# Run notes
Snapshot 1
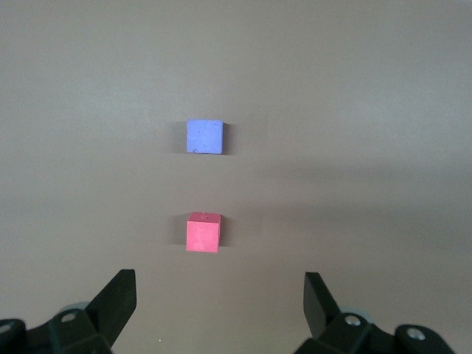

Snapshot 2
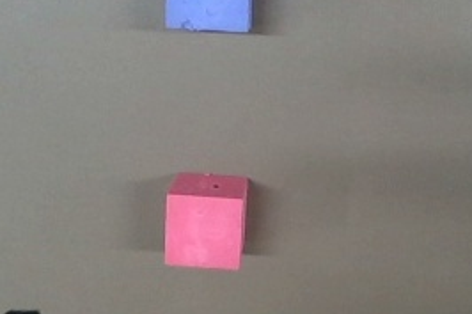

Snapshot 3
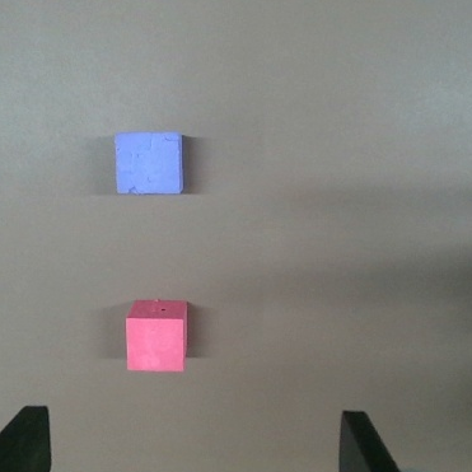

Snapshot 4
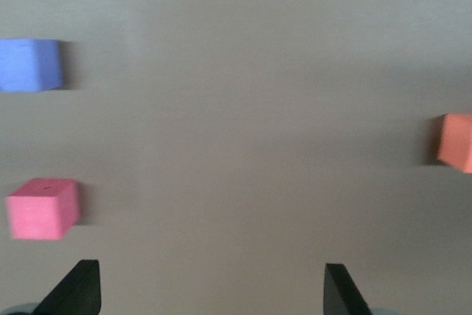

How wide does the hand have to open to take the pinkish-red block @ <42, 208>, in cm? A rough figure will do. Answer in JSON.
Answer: {"estimate_cm": 9}
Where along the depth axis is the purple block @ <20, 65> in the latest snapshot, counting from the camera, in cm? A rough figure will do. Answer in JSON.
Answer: {"estimate_cm": 42}
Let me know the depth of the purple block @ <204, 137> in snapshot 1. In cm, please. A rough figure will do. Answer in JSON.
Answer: {"estimate_cm": 51}
